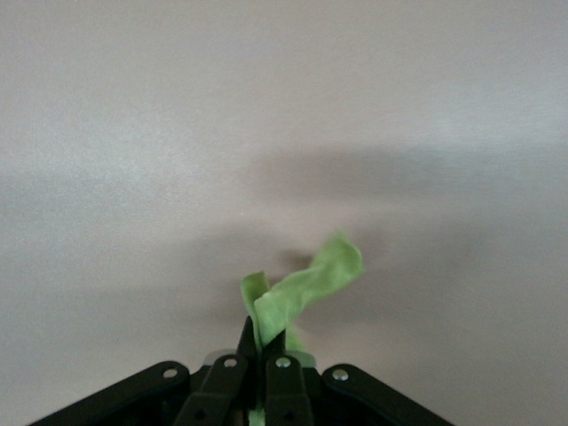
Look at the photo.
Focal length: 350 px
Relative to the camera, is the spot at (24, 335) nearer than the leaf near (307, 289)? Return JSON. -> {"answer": false}
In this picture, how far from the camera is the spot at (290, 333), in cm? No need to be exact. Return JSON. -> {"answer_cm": 21}
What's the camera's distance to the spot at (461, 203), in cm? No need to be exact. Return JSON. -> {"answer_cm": 20}
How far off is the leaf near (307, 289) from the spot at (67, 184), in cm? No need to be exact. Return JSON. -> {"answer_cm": 15}
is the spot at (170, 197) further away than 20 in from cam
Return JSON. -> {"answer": false}
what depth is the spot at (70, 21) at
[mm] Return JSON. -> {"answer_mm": 181}
